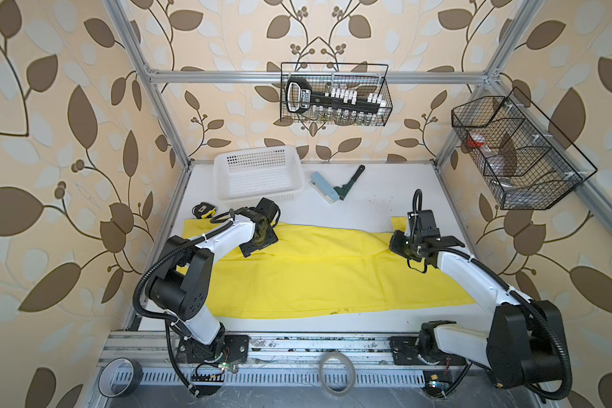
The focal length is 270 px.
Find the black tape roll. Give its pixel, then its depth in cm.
(136, 377), 72.2 cm
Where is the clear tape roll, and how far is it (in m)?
(327, 388), 0.664 m
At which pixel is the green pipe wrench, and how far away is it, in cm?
(343, 190), 110.9 cm
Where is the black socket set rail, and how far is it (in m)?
(300, 96), 0.866 m
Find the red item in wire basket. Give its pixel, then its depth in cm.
(478, 140), 82.4 cm
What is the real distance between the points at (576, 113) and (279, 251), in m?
0.890
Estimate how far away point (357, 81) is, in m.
0.932
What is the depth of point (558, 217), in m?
0.709
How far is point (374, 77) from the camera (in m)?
0.918
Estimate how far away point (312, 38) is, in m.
0.852
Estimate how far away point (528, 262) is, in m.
0.800
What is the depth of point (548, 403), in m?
0.681
